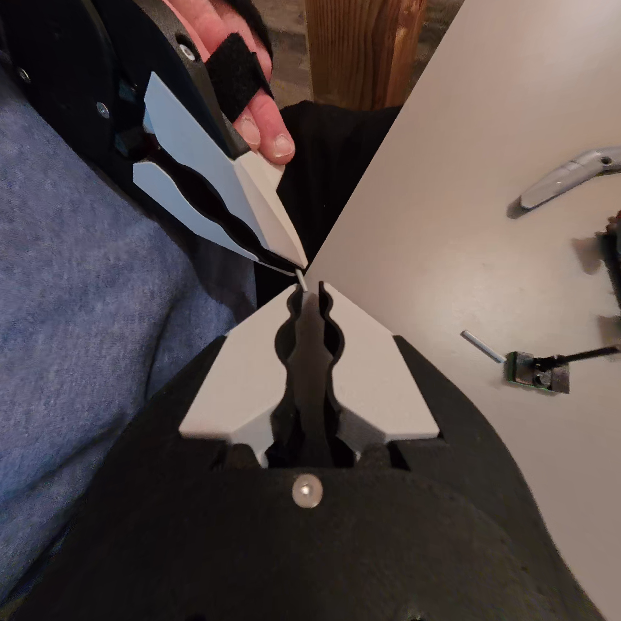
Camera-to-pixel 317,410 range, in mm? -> approximately 144mm
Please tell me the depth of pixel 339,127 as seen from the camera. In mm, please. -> approximately 229mm
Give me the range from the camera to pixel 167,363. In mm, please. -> approximately 155mm
